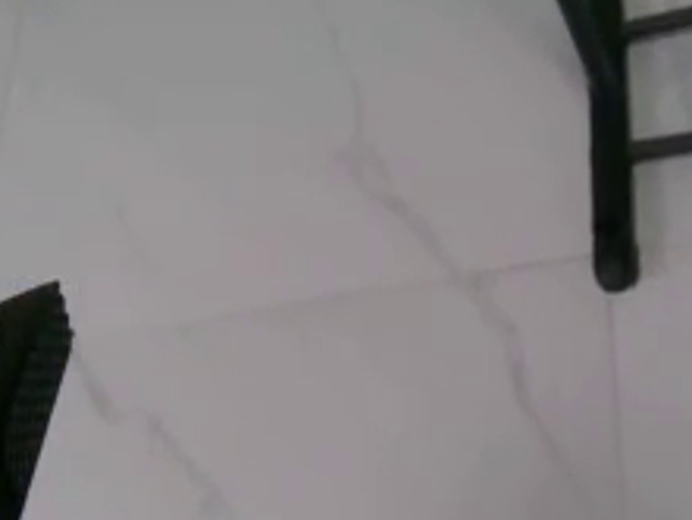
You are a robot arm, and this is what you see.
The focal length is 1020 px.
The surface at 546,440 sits 919 mm from the camera.
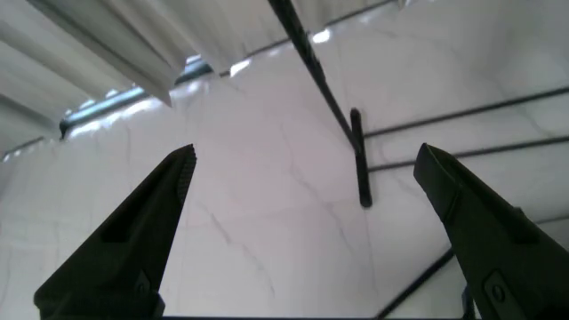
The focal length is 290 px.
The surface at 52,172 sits 2018 mm from the camera.
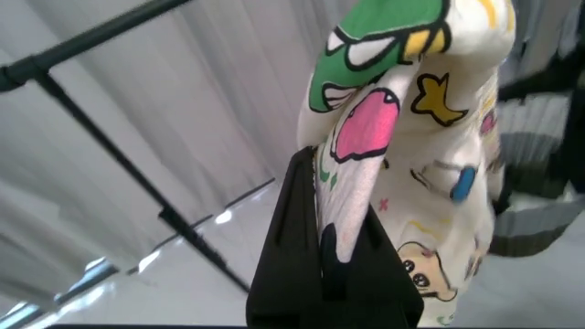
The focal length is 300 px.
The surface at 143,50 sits 1149 mm from the camera.
